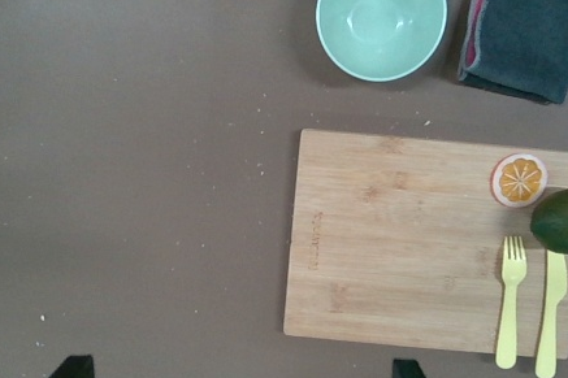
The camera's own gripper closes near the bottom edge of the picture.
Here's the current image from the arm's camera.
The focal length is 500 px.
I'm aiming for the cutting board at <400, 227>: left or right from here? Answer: right
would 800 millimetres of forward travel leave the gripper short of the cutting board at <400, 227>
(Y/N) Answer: N
